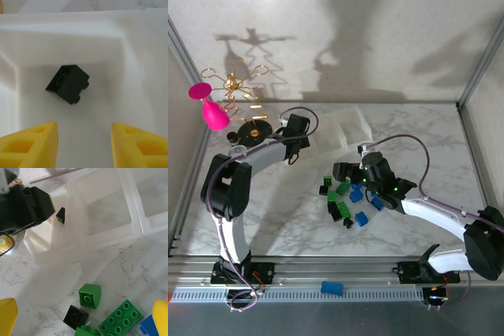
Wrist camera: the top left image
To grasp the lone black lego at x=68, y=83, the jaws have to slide left.
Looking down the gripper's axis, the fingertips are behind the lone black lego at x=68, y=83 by 2.2 in.
